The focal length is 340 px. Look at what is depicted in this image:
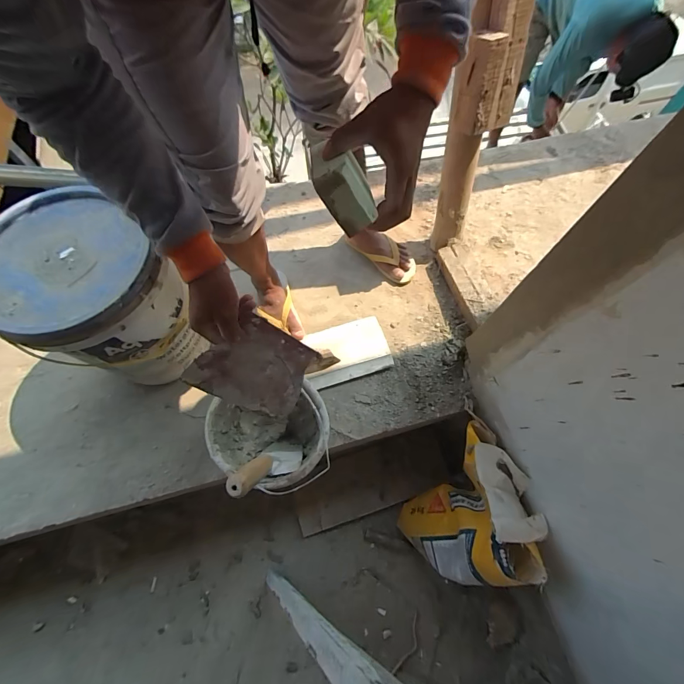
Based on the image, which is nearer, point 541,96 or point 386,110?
point 386,110

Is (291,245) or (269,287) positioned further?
(291,245)

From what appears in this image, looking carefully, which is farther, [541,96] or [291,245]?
[541,96]

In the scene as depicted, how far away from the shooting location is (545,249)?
3.477ft

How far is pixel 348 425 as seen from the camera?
85.4 centimetres

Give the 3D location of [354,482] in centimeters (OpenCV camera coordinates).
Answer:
(3.9, 45.9, 110.8)

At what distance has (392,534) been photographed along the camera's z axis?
1.05 m

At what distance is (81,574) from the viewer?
104.0 cm

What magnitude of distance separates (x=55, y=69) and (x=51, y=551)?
1.35 m

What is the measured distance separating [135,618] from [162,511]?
11.23 inches

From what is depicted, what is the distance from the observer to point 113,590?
3.407ft

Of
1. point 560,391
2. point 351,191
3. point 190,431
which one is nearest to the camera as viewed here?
point 351,191

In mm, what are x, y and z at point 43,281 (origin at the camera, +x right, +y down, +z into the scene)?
(-517, -105, 588)

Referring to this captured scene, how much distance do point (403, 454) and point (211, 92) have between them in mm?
1053

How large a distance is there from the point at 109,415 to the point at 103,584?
0.60m

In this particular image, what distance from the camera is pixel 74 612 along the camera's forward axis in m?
1.01

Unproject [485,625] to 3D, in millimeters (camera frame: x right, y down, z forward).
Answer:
(417, 824, 990)

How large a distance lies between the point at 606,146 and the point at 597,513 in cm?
134.7

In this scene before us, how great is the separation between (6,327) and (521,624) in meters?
1.41

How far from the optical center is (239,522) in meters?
1.10

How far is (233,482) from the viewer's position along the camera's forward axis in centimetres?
50.8

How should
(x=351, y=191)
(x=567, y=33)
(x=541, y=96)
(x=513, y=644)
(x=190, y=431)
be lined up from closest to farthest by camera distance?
(x=351, y=191), (x=190, y=431), (x=513, y=644), (x=567, y=33), (x=541, y=96)

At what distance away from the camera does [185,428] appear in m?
0.85
